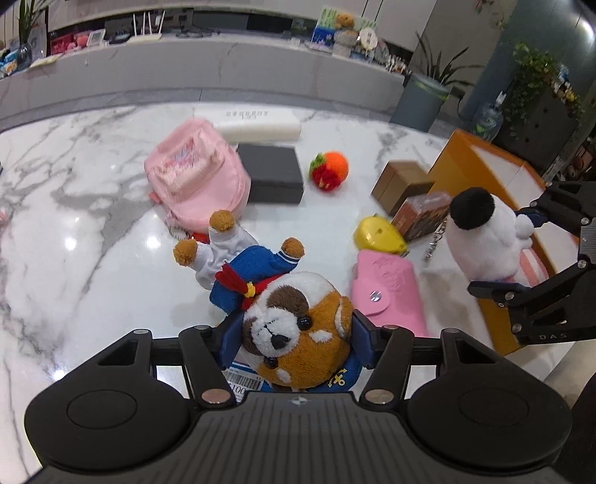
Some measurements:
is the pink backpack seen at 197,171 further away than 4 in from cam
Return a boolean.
True

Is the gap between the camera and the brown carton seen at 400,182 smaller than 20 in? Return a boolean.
True

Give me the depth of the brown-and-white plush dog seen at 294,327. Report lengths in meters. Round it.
Estimated at 0.12 m.

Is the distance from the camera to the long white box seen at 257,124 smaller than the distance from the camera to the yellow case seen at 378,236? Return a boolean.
False

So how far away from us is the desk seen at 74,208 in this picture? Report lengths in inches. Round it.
Depth: 9 in.

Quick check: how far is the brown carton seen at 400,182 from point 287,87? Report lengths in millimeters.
The distance is about 1450 mm.

